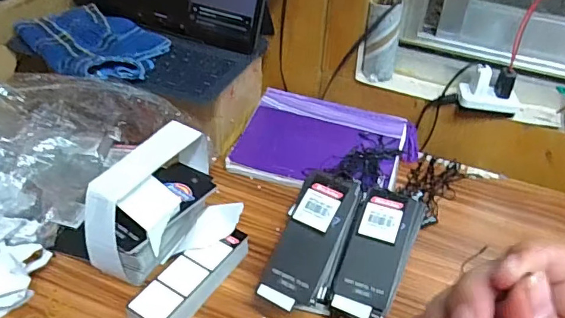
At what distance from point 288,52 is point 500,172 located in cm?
32.8

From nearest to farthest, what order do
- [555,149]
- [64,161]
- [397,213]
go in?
1. [397,213]
2. [64,161]
3. [555,149]

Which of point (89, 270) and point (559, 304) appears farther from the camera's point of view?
point (89, 270)

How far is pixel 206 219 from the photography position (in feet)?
1.50

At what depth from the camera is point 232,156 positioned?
0.60 meters

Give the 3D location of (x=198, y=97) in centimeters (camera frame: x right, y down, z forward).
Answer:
(-9.3, -6.9, 53.4)

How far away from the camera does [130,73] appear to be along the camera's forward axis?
0.51m

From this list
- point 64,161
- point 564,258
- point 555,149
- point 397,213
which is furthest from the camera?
point 555,149

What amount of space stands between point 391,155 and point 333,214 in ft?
0.62

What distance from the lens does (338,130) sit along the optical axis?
0.62 metres

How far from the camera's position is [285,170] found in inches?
23.26

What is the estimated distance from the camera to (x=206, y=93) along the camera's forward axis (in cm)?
53.4

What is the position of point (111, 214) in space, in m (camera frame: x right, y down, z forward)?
(-0.144, 0.047, 0.409)

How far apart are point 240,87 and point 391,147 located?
0.20 metres

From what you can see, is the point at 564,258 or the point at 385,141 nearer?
the point at 564,258

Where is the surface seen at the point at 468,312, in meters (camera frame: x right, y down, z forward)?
(0.060, 0.050, 0.149)

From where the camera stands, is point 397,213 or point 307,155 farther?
point 307,155

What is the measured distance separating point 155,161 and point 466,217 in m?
0.36

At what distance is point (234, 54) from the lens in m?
0.60

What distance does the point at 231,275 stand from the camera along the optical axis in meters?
0.47

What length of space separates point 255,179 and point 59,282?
0.756 feet

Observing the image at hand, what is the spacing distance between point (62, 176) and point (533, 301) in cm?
47.9

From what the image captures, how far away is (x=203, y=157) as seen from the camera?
1.651 ft
